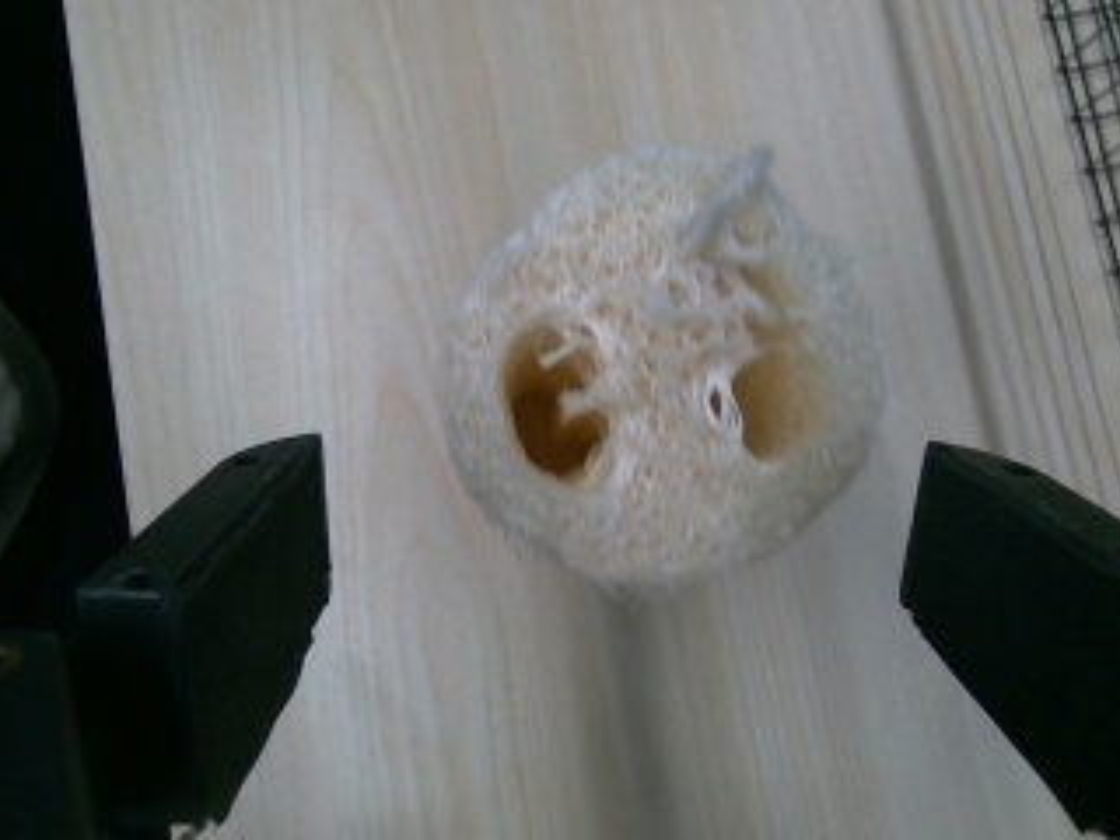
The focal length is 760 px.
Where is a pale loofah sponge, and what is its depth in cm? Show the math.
Location: (663, 390)
Edge pixels: (478, 496), (831, 256)
Span in pixels = √((831 - 478)² + (496 - 256)²) = 427 px
Actual span ≈ 5.9 cm
Distance = focal length · actual span / span in pixels = 760 · 5.9 / 427 = 10.5 cm
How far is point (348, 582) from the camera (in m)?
0.18
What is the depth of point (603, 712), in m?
0.18
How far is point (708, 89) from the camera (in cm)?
19.3
